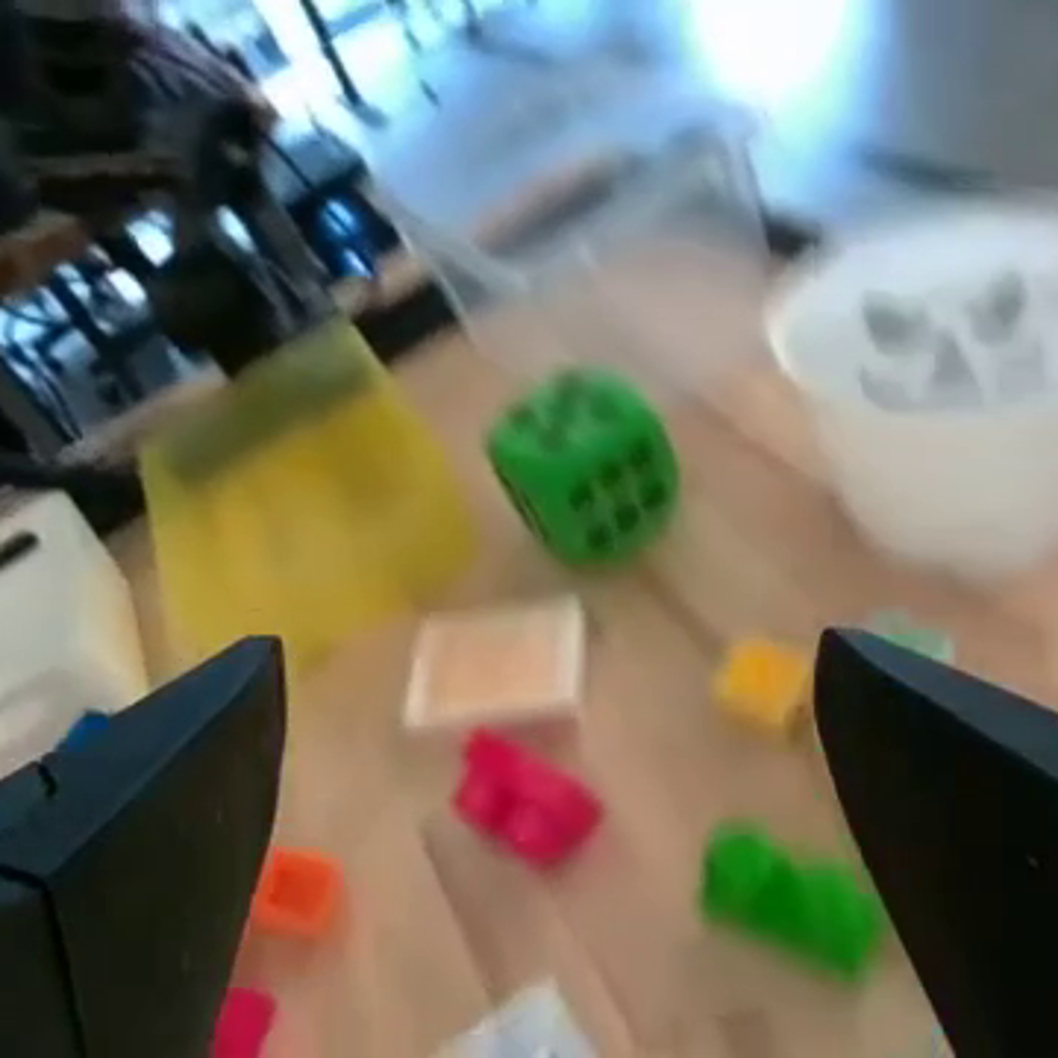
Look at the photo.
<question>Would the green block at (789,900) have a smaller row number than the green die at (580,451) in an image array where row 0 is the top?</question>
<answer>no</answer>
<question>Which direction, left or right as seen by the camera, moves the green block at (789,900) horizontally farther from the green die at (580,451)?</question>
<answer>right</answer>
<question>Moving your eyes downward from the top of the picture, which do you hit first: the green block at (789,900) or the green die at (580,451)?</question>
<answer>the green die</answer>
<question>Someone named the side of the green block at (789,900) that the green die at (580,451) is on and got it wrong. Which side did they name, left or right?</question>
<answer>right</answer>
